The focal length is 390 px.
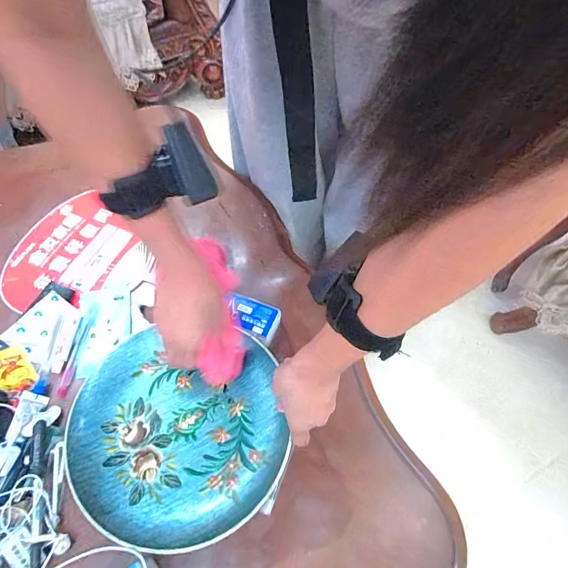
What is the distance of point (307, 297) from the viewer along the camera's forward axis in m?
0.541

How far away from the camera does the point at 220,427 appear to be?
0.440m

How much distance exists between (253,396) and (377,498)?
0.170 m

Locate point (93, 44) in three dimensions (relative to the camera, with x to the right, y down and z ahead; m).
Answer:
(-0.131, -0.163, 0.262)

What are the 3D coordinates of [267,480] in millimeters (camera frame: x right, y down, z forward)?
(-18, 200, 400)

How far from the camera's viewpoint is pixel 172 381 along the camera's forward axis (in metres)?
0.466

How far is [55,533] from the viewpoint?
38.7cm

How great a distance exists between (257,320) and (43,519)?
0.300 metres

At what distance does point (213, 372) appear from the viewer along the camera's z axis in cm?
44.1

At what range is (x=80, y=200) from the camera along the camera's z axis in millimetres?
617

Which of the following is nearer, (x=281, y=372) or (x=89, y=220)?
(x=281, y=372)

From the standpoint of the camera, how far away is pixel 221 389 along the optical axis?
0.462 m

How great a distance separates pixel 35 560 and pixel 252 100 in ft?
1.757

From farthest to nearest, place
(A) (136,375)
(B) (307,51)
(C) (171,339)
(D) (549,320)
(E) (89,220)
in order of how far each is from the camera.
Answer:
(D) (549,320) > (E) (89,220) > (A) (136,375) > (C) (171,339) > (B) (307,51)

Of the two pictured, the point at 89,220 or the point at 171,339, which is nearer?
the point at 171,339

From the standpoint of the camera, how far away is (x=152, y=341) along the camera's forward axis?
0.485 m

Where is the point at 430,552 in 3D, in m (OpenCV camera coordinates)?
(0.148, 0.272, 0.400)

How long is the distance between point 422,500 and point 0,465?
44.7 centimetres

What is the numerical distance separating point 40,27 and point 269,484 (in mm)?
416

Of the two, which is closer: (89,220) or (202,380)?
(202,380)

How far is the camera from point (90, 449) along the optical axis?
416 mm

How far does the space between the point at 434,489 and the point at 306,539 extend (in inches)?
5.98

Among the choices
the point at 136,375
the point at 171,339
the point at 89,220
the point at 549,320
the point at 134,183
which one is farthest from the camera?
the point at 549,320
